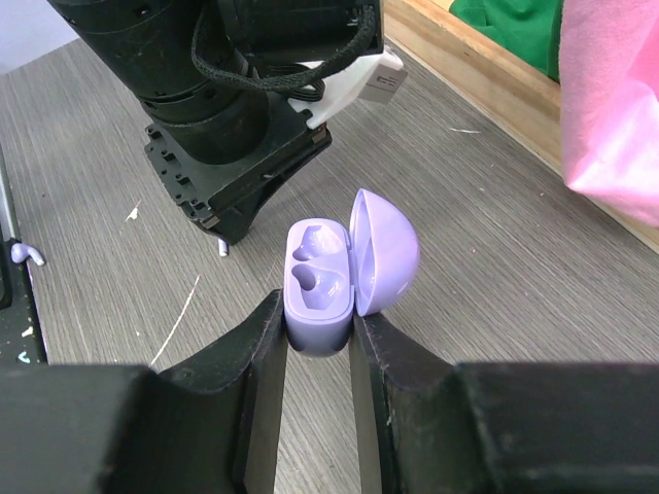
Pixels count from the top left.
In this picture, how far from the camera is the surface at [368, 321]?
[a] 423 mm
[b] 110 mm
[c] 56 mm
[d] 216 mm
b
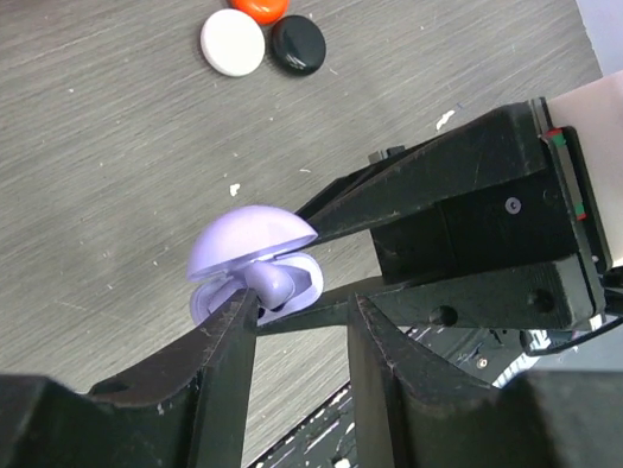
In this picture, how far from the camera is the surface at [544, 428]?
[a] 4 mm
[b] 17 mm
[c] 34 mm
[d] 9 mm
c
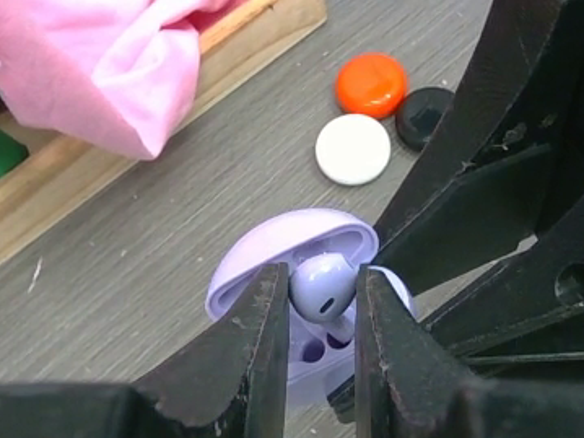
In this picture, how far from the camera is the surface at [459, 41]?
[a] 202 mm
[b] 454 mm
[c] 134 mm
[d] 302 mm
b
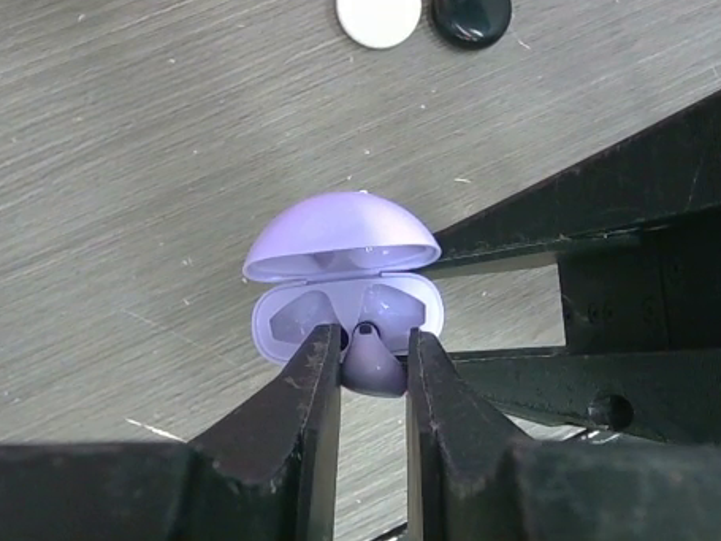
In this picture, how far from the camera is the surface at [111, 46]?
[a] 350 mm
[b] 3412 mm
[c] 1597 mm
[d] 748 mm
a
